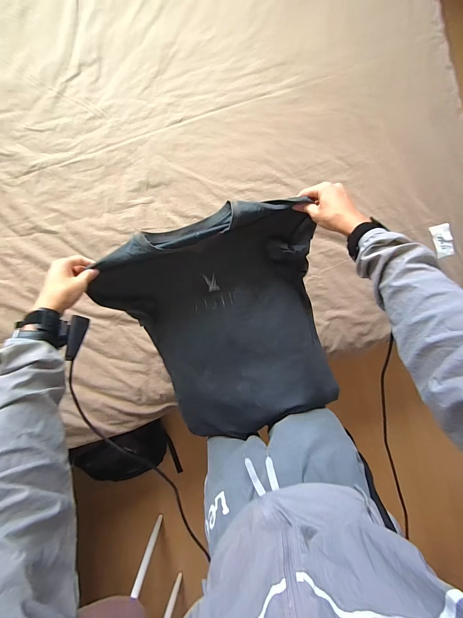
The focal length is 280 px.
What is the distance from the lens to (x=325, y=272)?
2.774 feet

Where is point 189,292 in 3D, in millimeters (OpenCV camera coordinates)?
(-99, -39, 666)

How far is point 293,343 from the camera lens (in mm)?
672

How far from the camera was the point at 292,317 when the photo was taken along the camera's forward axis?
667mm

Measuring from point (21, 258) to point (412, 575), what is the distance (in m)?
1.029

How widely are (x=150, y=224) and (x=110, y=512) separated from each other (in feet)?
4.416

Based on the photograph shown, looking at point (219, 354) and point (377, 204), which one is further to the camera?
point (377, 204)

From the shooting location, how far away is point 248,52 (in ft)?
2.613

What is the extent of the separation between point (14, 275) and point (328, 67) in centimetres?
107.3

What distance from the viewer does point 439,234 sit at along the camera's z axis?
84.6cm

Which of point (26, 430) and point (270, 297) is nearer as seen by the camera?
point (26, 430)

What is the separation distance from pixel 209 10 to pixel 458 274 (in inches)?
41.28

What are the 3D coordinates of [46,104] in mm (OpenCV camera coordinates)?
(-517, -570, 793)

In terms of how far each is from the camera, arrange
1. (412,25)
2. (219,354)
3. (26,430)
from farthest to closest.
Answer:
(412,25) → (219,354) → (26,430)

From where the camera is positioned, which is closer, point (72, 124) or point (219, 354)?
point (219, 354)

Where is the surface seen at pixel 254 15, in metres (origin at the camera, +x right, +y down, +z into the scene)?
(0.062, -0.810, 0.785)

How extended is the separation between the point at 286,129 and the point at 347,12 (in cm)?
34.5

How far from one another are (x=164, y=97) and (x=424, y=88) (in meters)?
0.743

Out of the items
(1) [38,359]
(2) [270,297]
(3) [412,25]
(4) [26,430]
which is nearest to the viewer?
(4) [26,430]

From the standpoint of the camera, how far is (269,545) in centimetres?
34.7

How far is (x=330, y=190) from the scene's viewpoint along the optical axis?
0.485 metres

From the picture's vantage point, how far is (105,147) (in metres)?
0.822

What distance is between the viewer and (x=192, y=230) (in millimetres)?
552
